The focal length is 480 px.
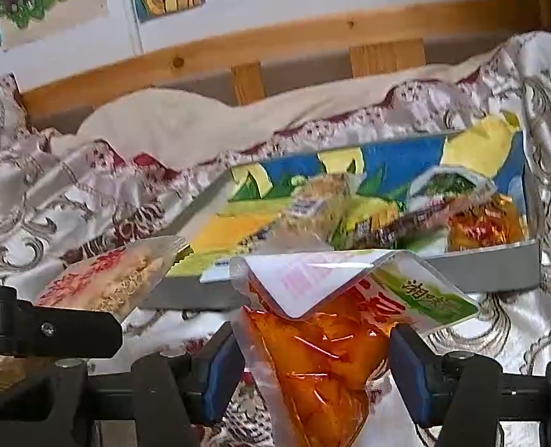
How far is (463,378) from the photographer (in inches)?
3.28

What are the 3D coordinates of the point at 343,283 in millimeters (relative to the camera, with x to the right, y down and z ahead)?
(19, 17, 133)

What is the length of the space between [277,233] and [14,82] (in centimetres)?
70.4

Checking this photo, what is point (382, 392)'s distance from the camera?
0.889 ft

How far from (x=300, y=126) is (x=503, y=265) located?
1.368ft

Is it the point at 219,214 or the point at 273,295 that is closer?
the point at 273,295

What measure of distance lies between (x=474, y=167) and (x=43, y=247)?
48.6 cm

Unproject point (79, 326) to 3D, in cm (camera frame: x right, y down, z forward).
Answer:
(-7.3, 3.8, 16.4)

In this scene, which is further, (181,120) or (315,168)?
(181,120)

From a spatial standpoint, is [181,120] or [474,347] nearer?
[474,347]

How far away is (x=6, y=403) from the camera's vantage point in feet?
0.238

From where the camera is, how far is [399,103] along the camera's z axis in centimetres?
60.8

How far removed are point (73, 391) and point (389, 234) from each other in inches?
11.77

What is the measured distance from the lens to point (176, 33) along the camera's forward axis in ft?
2.586

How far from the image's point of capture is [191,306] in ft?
1.323

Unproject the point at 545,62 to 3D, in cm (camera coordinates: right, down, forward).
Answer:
(31.9, -19.4, 48.6)

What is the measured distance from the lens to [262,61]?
2.413ft

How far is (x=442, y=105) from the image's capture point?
1.885ft

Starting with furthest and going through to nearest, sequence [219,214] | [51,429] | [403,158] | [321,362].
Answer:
[219,214], [403,158], [321,362], [51,429]

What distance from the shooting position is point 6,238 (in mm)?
504

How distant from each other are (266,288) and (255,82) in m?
0.659

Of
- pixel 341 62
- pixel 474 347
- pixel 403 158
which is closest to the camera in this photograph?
pixel 474 347

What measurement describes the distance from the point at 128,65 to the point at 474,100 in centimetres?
55.5
